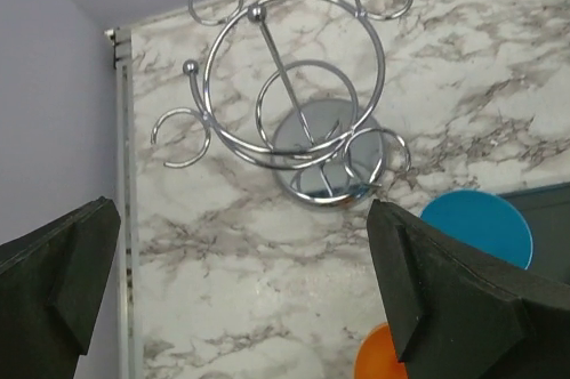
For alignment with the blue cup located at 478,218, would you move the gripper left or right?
Right.
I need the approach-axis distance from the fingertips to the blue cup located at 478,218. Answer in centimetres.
11.7 centimetres.
